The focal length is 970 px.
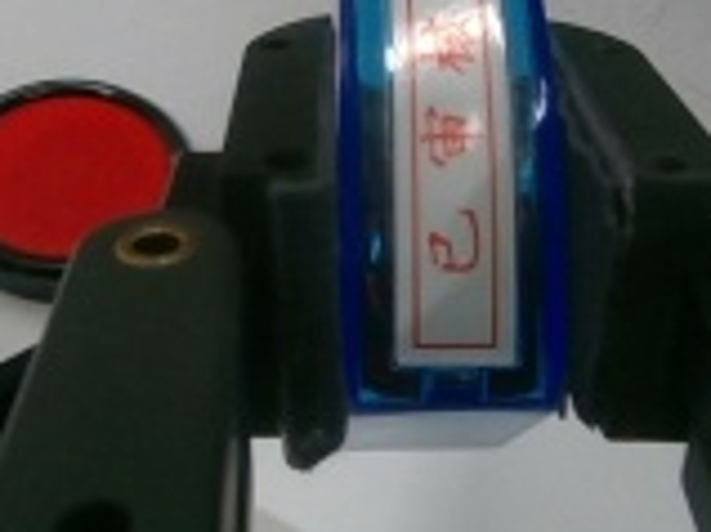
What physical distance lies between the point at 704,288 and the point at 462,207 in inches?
1.00

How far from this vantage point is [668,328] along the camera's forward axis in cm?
9.1

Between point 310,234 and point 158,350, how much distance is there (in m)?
0.023

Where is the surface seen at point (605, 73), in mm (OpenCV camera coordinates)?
(27, -21, 105)

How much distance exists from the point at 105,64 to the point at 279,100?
0.223m

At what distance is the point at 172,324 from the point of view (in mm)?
71

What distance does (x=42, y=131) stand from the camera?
0.271 meters

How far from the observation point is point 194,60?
1.020 feet

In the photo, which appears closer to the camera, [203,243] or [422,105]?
[203,243]

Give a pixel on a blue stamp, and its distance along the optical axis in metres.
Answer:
(449,185), 0.100 metres

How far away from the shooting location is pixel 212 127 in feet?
0.972

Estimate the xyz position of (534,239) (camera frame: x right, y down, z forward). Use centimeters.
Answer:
(1.8, -0.3, 10.0)

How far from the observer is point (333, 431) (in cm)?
10.0

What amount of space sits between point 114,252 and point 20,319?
186mm

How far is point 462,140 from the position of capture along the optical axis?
0.100 m

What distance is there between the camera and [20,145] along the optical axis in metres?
0.267

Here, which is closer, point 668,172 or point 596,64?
point 668,172

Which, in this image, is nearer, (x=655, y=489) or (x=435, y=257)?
(x=435, y=257)
